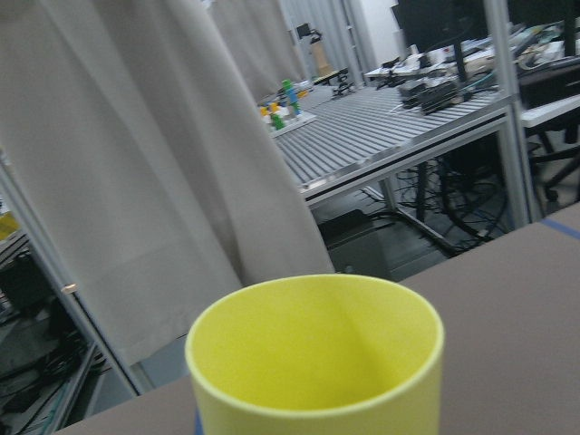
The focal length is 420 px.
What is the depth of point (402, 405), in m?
0.098
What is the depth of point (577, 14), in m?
1.015
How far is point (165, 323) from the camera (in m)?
0.848
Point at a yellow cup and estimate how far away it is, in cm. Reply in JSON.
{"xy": [313, 381], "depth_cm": 15.7}
